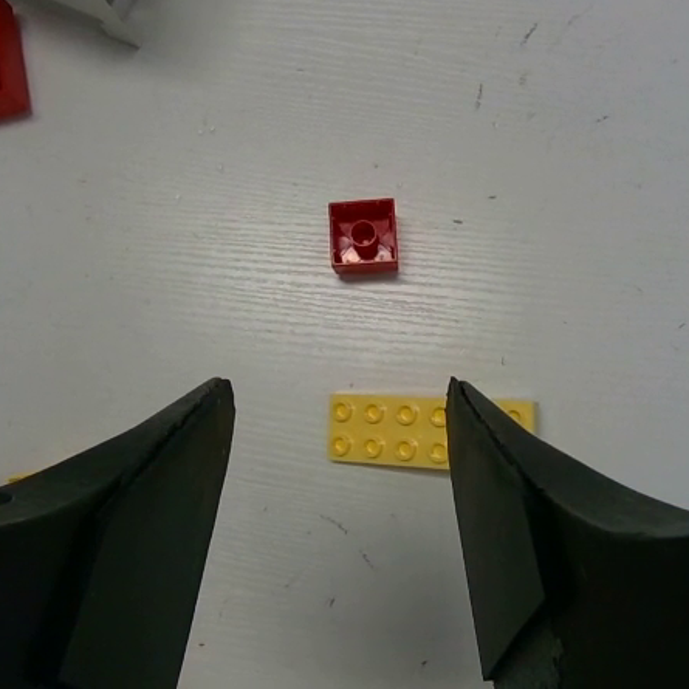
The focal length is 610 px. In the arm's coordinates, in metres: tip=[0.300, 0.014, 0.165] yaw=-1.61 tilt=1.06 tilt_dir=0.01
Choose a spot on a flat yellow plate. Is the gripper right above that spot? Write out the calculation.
Flat yellow plate: pixel (403, 429)
Where the gripper would land: (373, 412)
Gap right in the picture ≈ 0.013 m
Gap up in the picture ≈ -0.007 m
Picture right, in the arm's axes = (cos(yaw), sin(yaw)) = (cos(-1.61), sin(-1.61)) = (-0.039, -0.999)
Picture up, in the arm's axes = (-sin(yaw), cos(yaw)) = (0.999, -0.039)
Move = gap right × picture right + gap up × picture up = 0.013 × (-0.039, -0.999) + (-0.007) × (0.999, -0.039) = (-0.007, -0.013) m
Target = tip + move = (0.300, 0.014) + (-0.007, -0.013) = (0.293, 0.001) m
Length of the move = √((-0.007)² + (-0.013)²) = 0.015 m
Lined up (within 0.02 m)? 0.015 < 0.02, so yes
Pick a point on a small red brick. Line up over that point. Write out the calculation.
Small red brick: pixel (364, 237)
Where the gripper would land: (373, 412)
Gap right in the picture ≈ -0.005 m
Gap up in the picture ≈ 0.086 m
Picture right, in the arm's axes = (cos(yaw), sin(yaw)) = (cos(-1.61), sin(-1.61)) = (-0.039, -0.999)
Picture up, in the arm's axes = (-sin(yaw), cos(yaw)) = (0.999, -0.039)
Move = gap right × picture right + gap up × picture up = -0.005 × (-0.039, -0.999) + 0.086 × (0.999, -0.039) = (0.086, 0.002) m
Target = tip + move = (0.300, 0.014) + (0.086, 0.002) = (0.386, 0.016) m
Length of the move = √(0.086² + 0.002²) = 0.086 m
Lined up before moving (within 0.02 m)? 0.086 ≥ 0.02, so no
